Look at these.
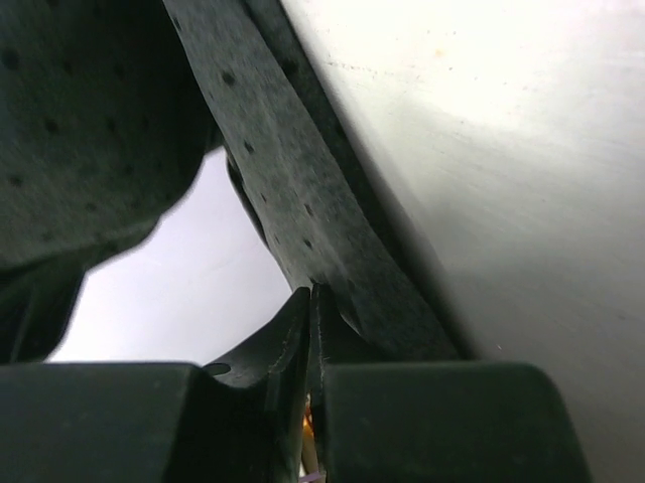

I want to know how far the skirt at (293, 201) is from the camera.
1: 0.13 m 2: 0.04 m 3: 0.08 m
1

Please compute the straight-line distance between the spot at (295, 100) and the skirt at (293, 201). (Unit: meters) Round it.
0.03 m

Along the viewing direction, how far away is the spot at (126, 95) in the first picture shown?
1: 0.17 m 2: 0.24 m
1

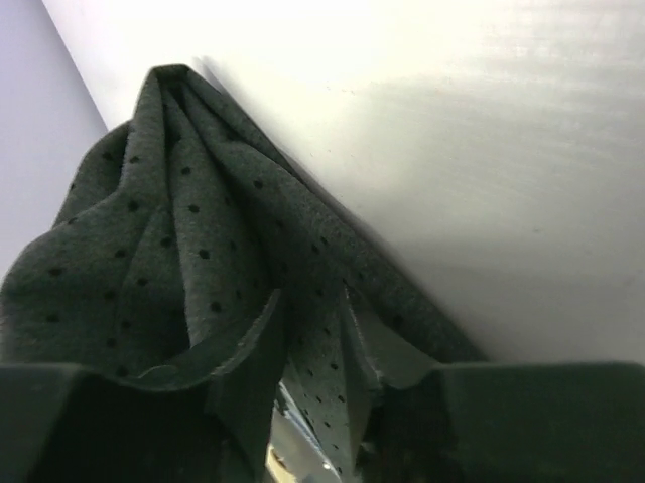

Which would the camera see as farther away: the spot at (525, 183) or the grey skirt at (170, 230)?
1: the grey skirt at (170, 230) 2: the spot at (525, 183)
1

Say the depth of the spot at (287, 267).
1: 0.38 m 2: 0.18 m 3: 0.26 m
2

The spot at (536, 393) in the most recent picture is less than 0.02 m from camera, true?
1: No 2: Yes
1

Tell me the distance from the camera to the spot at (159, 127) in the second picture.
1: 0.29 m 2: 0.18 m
2

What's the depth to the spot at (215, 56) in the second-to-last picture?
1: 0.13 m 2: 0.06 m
1

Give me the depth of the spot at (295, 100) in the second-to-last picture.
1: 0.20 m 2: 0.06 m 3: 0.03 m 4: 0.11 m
4

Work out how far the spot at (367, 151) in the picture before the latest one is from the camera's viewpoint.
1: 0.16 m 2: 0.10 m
2

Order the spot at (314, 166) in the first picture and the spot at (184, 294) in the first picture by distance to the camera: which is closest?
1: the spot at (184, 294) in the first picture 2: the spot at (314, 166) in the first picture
2

